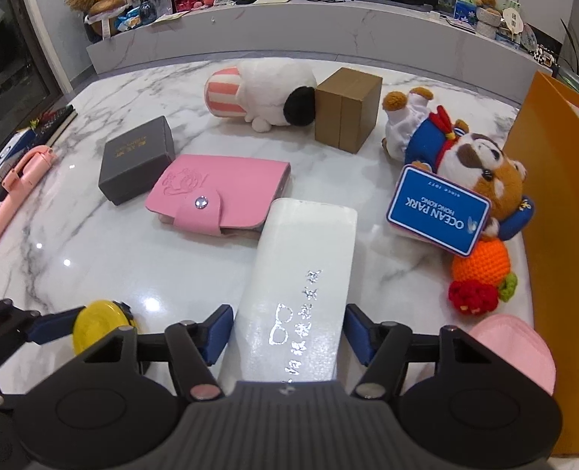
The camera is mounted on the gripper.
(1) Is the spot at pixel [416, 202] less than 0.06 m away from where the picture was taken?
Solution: No.
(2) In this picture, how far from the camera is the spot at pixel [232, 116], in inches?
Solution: 10.2
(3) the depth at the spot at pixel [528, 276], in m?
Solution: 0.163
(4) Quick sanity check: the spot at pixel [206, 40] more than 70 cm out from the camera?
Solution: Yes.
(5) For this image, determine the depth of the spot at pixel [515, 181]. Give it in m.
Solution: 0.131
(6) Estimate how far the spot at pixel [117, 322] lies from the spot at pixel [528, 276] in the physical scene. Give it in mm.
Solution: 304
